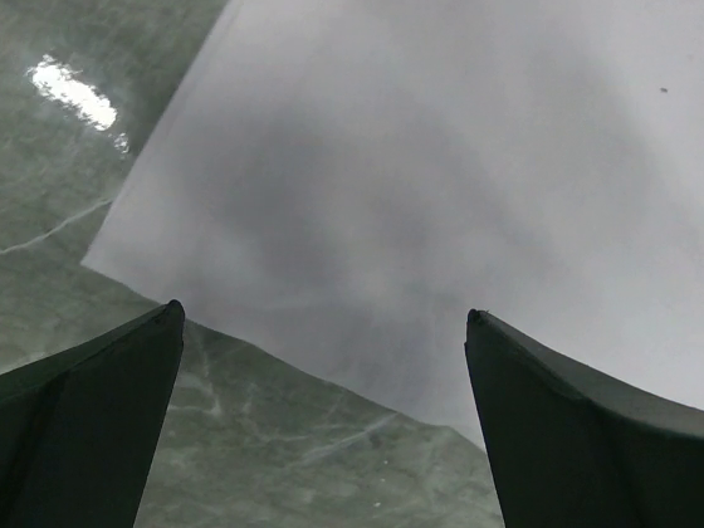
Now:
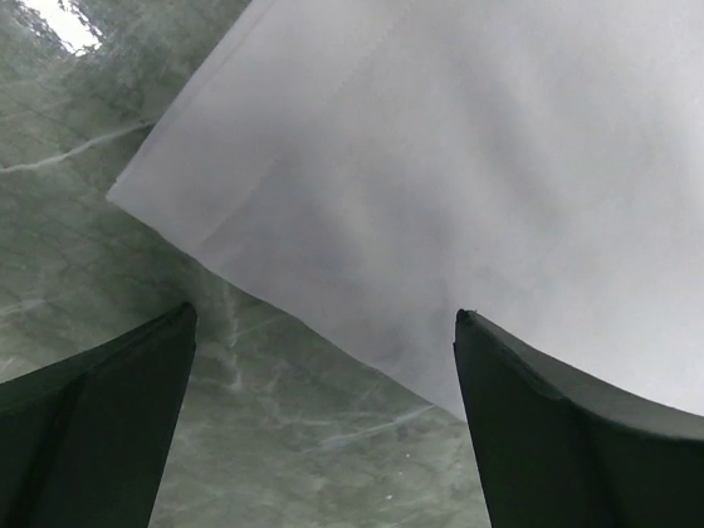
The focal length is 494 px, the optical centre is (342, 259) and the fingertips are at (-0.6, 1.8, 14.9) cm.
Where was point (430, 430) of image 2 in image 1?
[401, 436]
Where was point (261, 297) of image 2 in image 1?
[223, 331]
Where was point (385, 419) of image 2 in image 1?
[356, 429]
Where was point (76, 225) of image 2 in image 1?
[63, 288]
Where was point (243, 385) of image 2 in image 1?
[222, 409]
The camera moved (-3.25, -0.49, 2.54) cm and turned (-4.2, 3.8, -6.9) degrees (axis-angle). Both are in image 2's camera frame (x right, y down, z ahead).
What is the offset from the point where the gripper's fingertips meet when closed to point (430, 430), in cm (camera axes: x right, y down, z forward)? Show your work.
In image 1: (401, 436)
Lens distortion: small
With the camera's turn undone = (401, 436) rotated by (4.2, -3.8, 6.9) degrees = (348, 399)
Shift in x = 348 − 430 = -82 px
Pixels from centre = 348 − 342 = 6 px
Depth = (focal length × move right − pixels from centre × move ahead) / shift = (494 × (-3.25) − 6 × 2.54) / (-82) = (-1605.5 − 15.24) / (-82) = -1620.74 / (-82) = 19.8 cm
Right of the camera = (x − centre x) × depth / focal length = (430 − 342) × 19.8 / 494 = 3.5 cm
Down from the camera = (y − centre y) × depth / focal length = (430 − 259) × 19.8 / 494 = 6.9 cm
Offset = (right, down, depth) − fingertips = (3.5, 6.9, 19.8) − (-0.6, 1.8, 14.9) = (4.1, 5.1, 4.9) cm
Would closing now pinch that exact spot? no
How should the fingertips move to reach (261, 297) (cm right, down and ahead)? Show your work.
In image 1: (223, 331)
Lens distortion: small
With the camera's turn undone = (223, 331) rotated by (4.2, -3.8, 6.9) degrees = (183, 278)
Shift in x = 183 − 261 = -78 px
Pixels from centre = 183 − 342 = -159 px
Depth = (focal length × move right − pixels from centre × move ahead) / shift = (494 × (-3.25) − (-159) × 2.54) / (-78) = (-1605.5 − (-403.86)) / (-78) = -1201.64 / (-78) = 15.4 cm
Right of the camera = (x − centre x) × depth / focal length = (261 − 342) × 15.4 / 494 = -2.5 cm
Down from the camera = (y − centre y) × depth / focal length = (297 − 259) × 15.4 / 494 = 1.2 cm
Offset = (right, down, depth) − fingertips = (-2.5, 1.2, 15.4) − (-0.6, 1.8, 14.9) = (-1.9, -0.6, 0.5) cm
Would closing now pinch that exact spot? maybe
